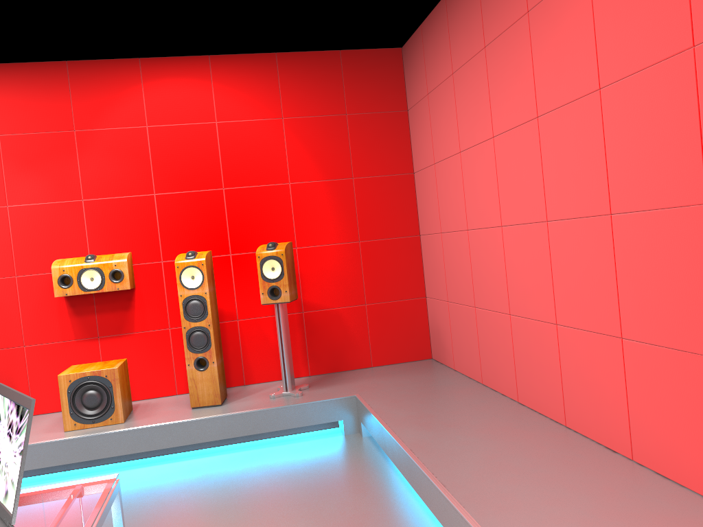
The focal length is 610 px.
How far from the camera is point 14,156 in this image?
14.1 feet

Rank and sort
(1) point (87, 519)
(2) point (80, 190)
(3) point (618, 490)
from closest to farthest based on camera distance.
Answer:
(1) point (87, 519), (3) point (618, 490), (2) point (80, 190)

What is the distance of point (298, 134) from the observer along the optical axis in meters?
4.68

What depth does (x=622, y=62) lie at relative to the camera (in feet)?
7.44

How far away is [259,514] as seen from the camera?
2898mm

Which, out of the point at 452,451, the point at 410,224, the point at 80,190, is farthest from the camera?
the point at 410,224

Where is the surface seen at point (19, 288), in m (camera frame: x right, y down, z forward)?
(-2.35, 0.18, 4.31)

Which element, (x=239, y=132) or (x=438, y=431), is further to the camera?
(x=239, y=132)

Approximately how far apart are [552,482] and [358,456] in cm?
145

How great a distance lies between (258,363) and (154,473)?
122 centimetres

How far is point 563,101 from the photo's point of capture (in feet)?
8.77

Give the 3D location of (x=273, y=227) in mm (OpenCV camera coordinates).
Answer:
(-596, -275, 4653)

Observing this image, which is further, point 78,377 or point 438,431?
point 78,377

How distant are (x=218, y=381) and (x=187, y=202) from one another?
1.37 metres

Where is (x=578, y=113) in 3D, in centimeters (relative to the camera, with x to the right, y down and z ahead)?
(96, -63, 258)

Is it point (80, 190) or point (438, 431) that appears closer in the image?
point (438, 431)

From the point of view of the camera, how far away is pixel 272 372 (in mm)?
4665

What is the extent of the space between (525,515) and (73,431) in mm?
2901

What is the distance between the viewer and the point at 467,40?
142 inches

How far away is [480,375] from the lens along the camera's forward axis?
3946 millimetres

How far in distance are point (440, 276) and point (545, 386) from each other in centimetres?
153

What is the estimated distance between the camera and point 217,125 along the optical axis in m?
4.56

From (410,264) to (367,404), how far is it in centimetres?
148
